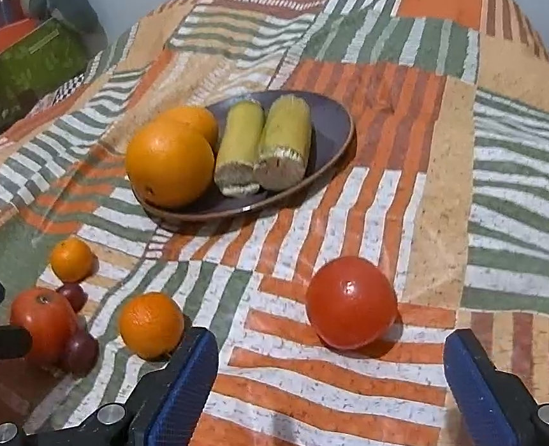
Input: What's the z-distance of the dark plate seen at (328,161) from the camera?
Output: 27.6 centimeters
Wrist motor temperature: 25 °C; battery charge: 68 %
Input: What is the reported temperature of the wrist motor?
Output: 25 °C
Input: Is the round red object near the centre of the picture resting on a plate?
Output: No, the round red object is resting directly on the patterned cloth.
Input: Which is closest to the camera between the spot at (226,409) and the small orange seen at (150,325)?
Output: the spot at (226,409)
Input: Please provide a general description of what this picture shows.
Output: The picture shows a patterned cloth on which several round orange and red items are arranged, along with a dark plate holding orange fruit and two pale yellow-green cylindrical pieces, while parts of a gripper appear at the lower edge.
